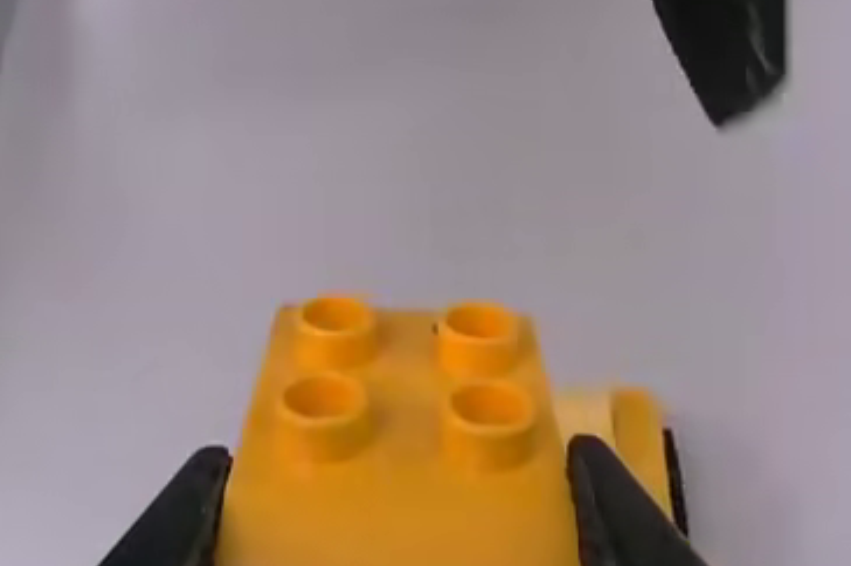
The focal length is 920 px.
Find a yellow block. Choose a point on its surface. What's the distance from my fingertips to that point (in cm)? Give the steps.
Where the fingertips would meet: pixel (401, 494), depth ~ 9.5 cm
Yellow block: pixel (399, 543), depth ~ 7.5 cm
Forward = object depth - fingertip depth = 7.5 - 9.5 = -2.0 cm
Right of the fingertips ~ 0.0 cm
Down from the fingertips ~ -0.3 cm
Straight-line distance = sqrt(forward**2 + right**2 + down**2) = sqrt((-2.0)**2 + 0.0**2 + (-0.3)**2) = 2.0 cm
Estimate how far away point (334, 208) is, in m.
0.33
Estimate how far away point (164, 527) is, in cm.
7.4
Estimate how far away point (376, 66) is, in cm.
36.5
